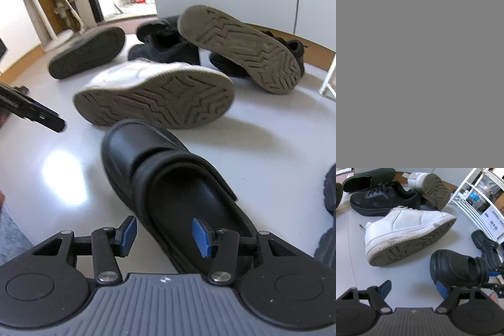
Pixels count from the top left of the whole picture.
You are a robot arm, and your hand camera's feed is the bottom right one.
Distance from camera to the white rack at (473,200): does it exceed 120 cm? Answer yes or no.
no

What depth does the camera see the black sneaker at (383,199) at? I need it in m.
Maybe 0.253 m.

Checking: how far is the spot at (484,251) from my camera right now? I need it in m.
Approximately 0.402 m.

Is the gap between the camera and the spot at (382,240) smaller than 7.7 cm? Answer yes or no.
no

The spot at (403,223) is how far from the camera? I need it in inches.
It's roughly 8.1 in from the lens.

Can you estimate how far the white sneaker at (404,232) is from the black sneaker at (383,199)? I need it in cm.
roughly 15.9 cm

